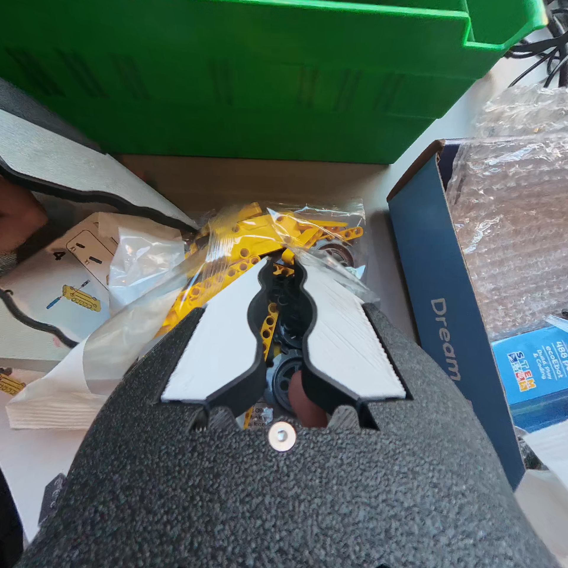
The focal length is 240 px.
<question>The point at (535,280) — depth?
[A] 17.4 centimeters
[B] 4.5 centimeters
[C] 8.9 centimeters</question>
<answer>A</answer>
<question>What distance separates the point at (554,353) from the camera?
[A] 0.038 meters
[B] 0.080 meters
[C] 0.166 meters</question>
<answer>C</answer>
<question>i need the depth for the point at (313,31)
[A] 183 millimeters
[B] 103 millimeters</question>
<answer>B</answer>
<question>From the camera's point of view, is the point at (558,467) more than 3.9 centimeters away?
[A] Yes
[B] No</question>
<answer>A</answer>
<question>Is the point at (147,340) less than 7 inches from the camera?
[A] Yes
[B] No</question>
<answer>A</answer>
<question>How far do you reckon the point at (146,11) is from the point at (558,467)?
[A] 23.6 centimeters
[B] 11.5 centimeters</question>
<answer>A</answer>
